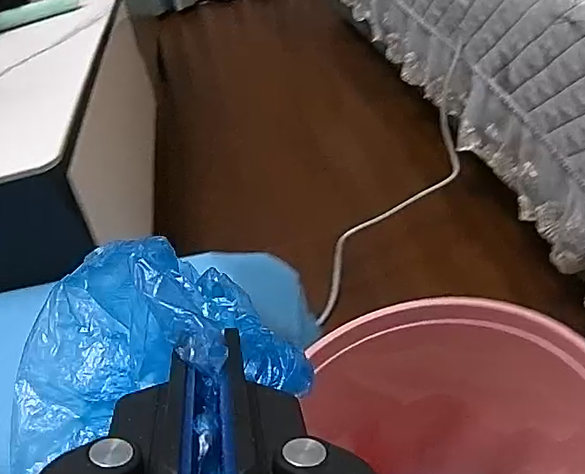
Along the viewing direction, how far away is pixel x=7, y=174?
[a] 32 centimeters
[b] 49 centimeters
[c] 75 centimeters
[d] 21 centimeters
[a]
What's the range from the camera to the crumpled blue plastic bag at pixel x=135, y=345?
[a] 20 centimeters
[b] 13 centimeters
[b]
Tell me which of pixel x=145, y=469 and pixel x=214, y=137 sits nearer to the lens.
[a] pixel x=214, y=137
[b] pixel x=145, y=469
[b]
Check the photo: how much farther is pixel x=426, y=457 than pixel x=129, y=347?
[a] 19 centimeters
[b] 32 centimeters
[b]
